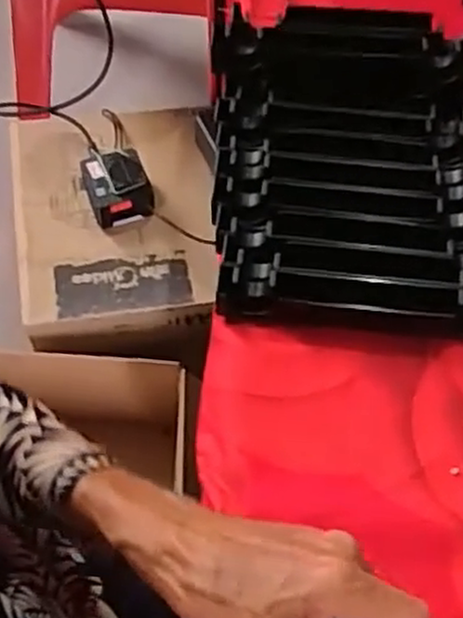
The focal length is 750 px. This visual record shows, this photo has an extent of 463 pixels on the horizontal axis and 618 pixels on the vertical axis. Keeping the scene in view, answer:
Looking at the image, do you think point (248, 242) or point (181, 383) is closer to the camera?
point (248, 242)

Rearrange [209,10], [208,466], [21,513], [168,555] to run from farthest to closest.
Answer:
[209,10], [208,466], [21,513], [168,555]

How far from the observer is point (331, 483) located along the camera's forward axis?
1.502ft

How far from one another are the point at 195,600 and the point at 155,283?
0.56m

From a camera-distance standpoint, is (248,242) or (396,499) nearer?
(396,499)

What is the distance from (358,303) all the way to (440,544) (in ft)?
0.51

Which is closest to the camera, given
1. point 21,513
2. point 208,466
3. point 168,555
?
point 168,555

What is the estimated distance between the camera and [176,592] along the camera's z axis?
34.4 centimetres

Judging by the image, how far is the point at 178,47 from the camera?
1.29 metres

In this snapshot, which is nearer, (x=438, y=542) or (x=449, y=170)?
(x=438, y=542)

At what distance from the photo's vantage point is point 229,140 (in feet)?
1.79

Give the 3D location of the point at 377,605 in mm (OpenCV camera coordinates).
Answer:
(64, 131, 331)

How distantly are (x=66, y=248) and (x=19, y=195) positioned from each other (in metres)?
0.11

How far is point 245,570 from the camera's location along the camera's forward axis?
34.0cm

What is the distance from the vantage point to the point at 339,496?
0.45 m

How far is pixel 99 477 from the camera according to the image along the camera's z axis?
1.273ft

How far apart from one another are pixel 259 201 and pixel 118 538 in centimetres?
26.8

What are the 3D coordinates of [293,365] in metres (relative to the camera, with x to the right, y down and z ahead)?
(0.040, 0.037, 0.489)

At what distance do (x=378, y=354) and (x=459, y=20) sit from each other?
337mm

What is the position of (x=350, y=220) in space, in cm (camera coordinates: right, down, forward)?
(8.2, -6.2, 51.7)

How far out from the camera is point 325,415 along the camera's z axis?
476 mm

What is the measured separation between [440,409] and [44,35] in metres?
0.76

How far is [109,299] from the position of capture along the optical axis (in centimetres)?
86.1
